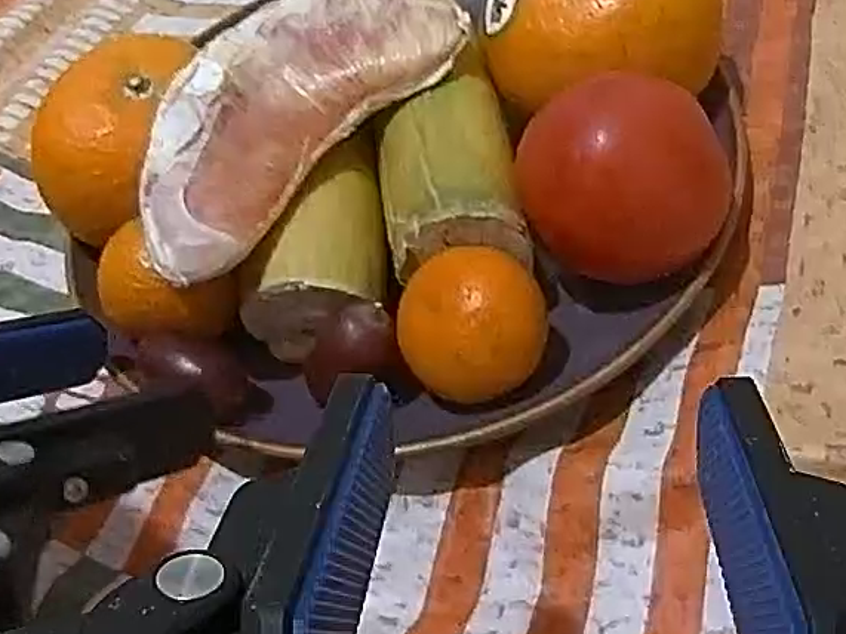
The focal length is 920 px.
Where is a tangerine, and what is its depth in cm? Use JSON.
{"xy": [470, 308], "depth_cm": 18.9}
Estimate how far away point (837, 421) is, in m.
0.184
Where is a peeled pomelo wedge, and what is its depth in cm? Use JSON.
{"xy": [288, 80], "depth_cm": 21.8}
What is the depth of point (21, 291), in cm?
25.6
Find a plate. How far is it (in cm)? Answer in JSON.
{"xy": [602, 328], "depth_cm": 20.7}
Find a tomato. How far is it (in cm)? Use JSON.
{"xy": [618, 168], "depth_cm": 19.6}
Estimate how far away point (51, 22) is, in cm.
36.0
